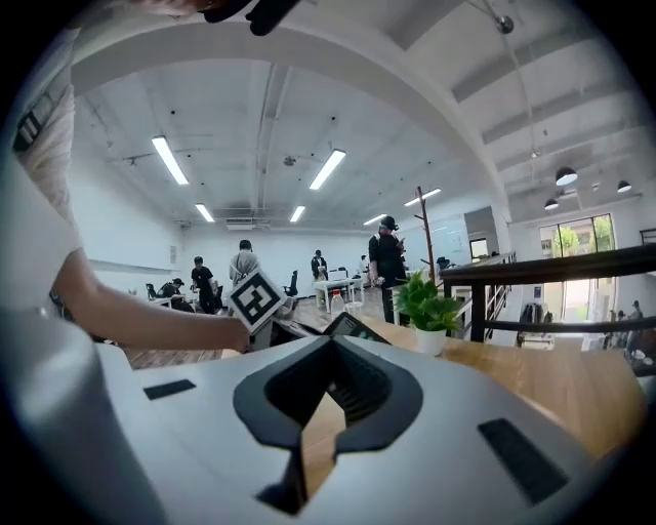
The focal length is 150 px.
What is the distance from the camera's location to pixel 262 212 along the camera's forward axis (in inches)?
207.24

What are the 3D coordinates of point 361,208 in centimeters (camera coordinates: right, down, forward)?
(136.2, -226.0, 664.6)

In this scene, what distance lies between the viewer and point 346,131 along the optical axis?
2534 millimetres

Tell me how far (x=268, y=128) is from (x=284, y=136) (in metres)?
0.429

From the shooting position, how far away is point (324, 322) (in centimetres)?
355.0

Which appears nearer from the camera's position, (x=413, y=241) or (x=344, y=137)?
(x=344, y=137)

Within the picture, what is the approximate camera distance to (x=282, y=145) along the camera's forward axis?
2676 millimetres

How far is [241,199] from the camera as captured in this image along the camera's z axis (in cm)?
426.2

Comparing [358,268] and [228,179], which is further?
[358,268]

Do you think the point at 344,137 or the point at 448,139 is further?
the point at 344,137

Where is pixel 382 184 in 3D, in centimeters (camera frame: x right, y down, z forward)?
(170.8, -247.2, 465.7)

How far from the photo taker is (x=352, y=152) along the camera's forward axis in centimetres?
315.6

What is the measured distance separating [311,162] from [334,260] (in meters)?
4.024

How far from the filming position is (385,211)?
21.168ft

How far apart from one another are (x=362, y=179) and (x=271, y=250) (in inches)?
157.80

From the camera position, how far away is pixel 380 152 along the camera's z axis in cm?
318.0

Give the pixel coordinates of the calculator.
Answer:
[353,326]

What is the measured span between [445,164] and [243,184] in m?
5.617
